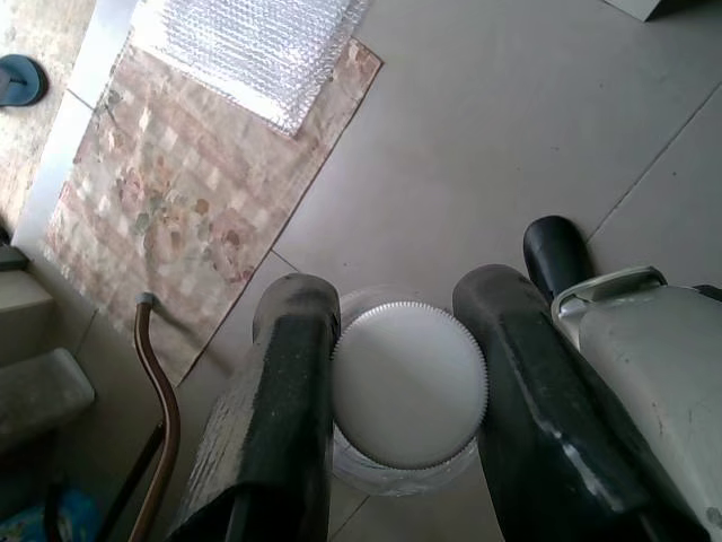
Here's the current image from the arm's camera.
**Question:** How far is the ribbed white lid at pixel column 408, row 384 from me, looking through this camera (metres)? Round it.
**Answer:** around 0.07 m

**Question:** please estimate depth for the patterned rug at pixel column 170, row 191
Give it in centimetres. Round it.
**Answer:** around 75 cm

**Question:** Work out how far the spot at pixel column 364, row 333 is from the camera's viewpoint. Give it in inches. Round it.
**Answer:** around 3 in

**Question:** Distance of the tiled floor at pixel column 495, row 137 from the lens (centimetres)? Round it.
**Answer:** around 58 cm

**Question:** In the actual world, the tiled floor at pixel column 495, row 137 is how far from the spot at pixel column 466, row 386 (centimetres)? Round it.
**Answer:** around 56 cm

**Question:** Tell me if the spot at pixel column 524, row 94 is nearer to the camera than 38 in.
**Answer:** yes

